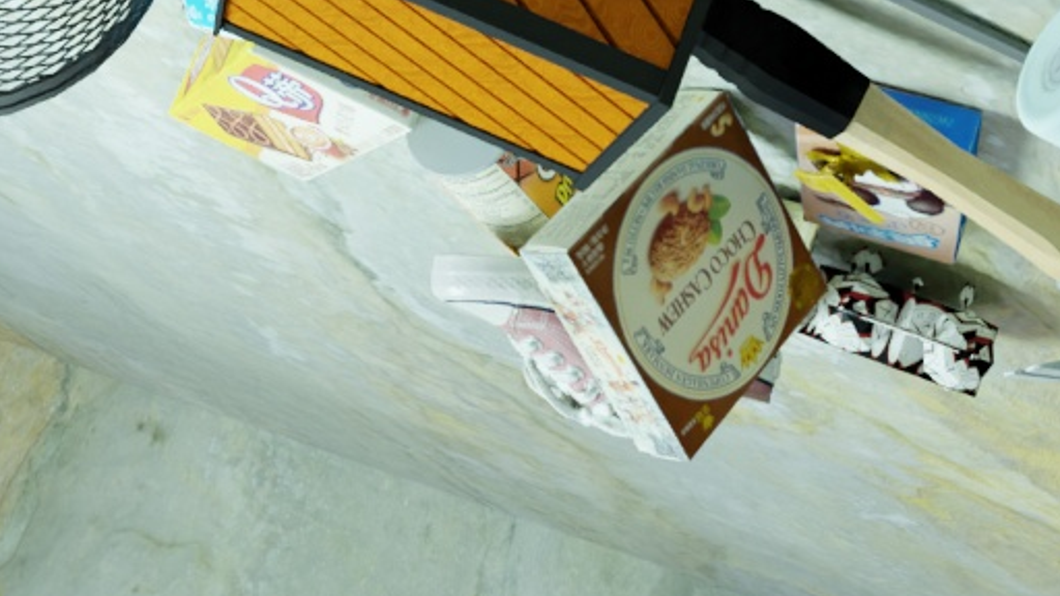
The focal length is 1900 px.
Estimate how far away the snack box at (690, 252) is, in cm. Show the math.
Opposite edges: (720, 92), (676, 459)
Actual size ≈ 20.2 cm
Size in the image = √((720 - 676)² + (459 - 92)²) = 370 px
Depth = focal length × actual size / size in the image = 1900 × 20.2 / 370 = 103.7 cm
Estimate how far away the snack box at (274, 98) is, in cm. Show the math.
Opposite edges: (200, 43), (405, 136)
Actual size ≈ 14.2 cm
Size in the image = √((405 - 200)² + (136 - 43)²) = 225 px
Depth = focal length × actual size / size in the image = 1900 × 14.2 / 225 = 119.9 cm
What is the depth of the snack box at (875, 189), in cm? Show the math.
Opposite edges: (800, 187), (963, 220)
Actual size ≈ 8.8 cm
Size in the image = √((963 - 800)² + (220 - 187)²) = 166 px
Depth = focal length × actual size / size in the image = 1900 × 8.8 / 166 = 100.7 cm
